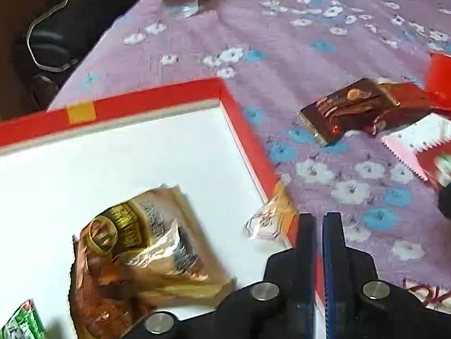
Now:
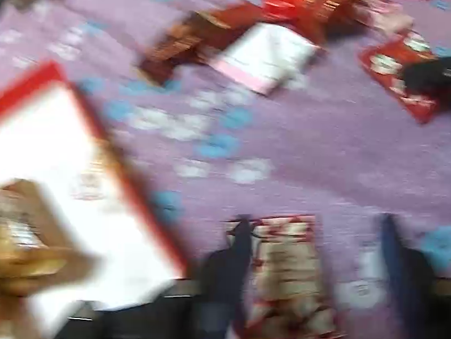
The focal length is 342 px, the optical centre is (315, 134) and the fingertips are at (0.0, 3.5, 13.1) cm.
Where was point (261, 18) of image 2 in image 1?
[428, 105]
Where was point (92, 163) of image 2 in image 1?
[272, 205]
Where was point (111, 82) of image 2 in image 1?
[274, 120]
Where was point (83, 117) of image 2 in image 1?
[248, 148]
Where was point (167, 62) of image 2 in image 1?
[335, 120]
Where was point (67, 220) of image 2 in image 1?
[217, 245]
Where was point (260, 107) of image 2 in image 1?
[422, 192]
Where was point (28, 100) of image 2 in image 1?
[182, 107]
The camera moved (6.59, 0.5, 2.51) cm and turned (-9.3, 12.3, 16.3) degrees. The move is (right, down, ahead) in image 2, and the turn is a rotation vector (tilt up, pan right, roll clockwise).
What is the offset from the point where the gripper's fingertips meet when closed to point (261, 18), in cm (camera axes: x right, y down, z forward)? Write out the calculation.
In image 1: (428, 105)
Lens distortion: too large to triangulate
Depth ≈ 26.6 cm
Right of the camera ≈ -4.5 cm
Down from the camera ≈ -9.5 cm
From the fingertips = (right, down, depth) - fingertips = (-4.5, -9.5, 26.6) - (0.0, 3.5, 13.1) = (-4.5, -13.0, 13.5) cm
Would the fingertips close on that exact spot? no
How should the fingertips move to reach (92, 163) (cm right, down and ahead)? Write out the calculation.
In image 1: (272, 205)
Lens distortion: too large to triangulate
Depth ≈ 15.9 cm
Right of the camera ≈ -12.4 cm
Down from the camera ≈ 1.6 cm
From the fingertips = (right, down, depth) - fingertips = (-12.4, 1.6, 15.9) - (0.0, 3.5, 13.1) = (-12.4, -1.9, 2.8) cm
Would the fingertips close on that exact spot? no
